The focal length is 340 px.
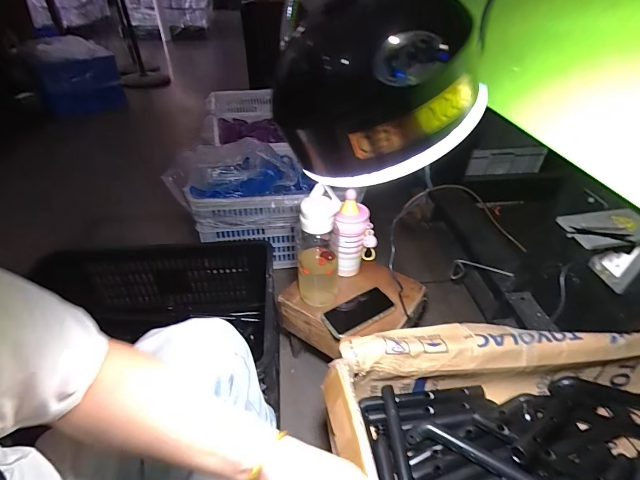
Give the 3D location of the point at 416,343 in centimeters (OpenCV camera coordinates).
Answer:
(15.9, 17.1, 56.5)

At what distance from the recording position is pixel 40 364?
25.2 cm

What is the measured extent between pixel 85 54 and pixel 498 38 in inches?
81.39

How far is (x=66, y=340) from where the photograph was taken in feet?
0.909

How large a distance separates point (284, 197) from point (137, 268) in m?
0.433

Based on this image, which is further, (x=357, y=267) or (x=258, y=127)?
(x=258, y=127)

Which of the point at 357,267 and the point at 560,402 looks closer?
the point at 560,402

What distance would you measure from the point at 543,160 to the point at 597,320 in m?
0.872

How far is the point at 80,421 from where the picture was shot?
321 millimetres

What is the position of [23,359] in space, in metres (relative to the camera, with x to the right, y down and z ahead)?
(-0.206, 0.083, 0.239)

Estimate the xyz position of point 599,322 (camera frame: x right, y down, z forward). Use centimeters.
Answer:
(53.1, 15.7, 65.2)

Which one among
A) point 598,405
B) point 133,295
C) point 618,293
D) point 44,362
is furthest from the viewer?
point 133,295

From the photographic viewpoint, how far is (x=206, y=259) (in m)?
0.843

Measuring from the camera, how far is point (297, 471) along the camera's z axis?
0.303 meters

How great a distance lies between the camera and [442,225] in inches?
49.32

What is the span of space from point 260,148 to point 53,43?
150.6 cm

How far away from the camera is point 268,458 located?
309 millimetres

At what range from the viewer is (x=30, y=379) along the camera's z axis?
24.8 centimetres

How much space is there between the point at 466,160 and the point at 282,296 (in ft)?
3.187

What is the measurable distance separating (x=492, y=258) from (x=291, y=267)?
2.117ft

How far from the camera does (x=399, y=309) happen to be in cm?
76.6

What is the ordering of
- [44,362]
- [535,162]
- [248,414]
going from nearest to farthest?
[44,362]
[248,414]
[535,162]

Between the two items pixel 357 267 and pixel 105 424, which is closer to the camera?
pixel 105 424
